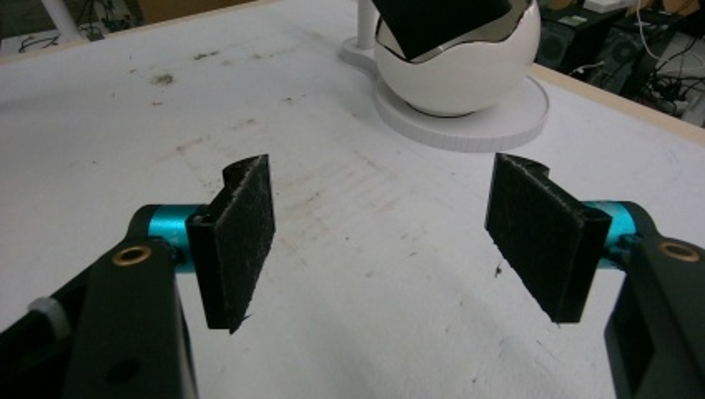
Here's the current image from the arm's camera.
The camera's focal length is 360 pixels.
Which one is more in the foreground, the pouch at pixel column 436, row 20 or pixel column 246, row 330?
pixel column 246, row 330

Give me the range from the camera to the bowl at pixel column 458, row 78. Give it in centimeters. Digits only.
27

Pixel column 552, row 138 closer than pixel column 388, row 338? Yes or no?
no

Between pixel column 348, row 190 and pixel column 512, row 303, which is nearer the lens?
pixel column 512, row 303

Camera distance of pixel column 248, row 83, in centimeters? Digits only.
40

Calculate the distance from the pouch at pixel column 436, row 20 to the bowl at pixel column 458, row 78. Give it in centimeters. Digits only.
4

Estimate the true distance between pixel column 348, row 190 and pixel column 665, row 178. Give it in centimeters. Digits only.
25

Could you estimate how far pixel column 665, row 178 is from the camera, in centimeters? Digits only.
28

